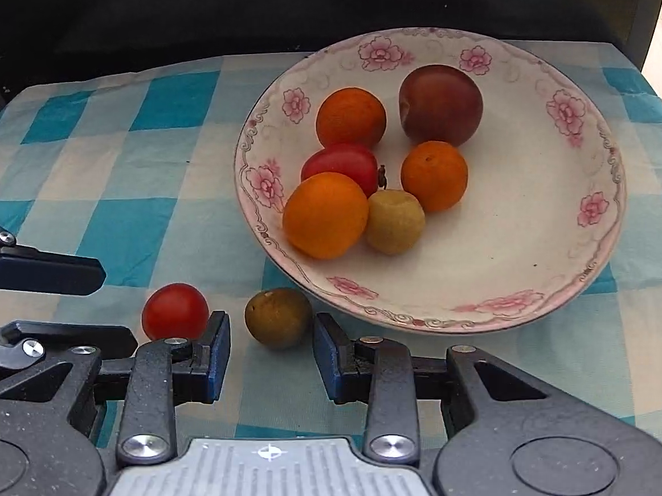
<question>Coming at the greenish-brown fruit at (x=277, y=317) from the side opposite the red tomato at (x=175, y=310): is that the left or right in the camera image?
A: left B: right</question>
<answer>B</answer>
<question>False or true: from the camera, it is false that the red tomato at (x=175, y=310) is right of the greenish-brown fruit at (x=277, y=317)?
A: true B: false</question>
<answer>A</answer>
